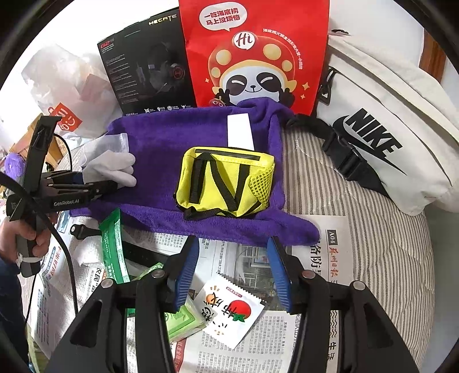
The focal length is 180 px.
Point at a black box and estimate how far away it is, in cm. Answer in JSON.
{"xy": [144, 58], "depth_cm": 23.5}
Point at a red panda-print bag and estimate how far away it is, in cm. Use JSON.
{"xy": [247, 48], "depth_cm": 20.7}
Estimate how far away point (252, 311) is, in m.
0.141
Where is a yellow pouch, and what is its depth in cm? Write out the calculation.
Location: (228, 182)
Edges: (178, 182), (271, 185)
Size in pixels = √((271 - 178)² + (185 - 182)²) = 93 px
Real size ≈ 9.8 cm
Distance = focal length × real size / size in pixels = 180 × 9.8 / 93 = 19.0 cm
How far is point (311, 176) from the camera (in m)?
0.239
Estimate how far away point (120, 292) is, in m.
0.061
